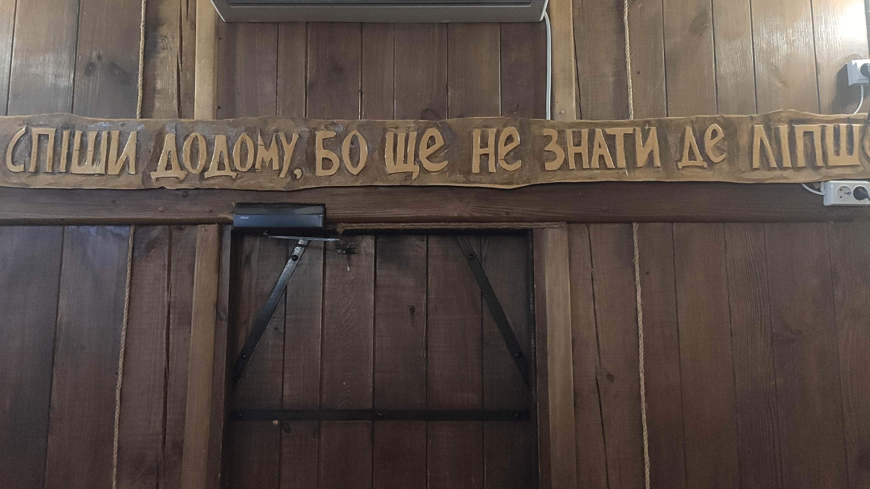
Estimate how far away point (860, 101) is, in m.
2.160
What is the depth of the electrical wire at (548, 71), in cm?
219.6
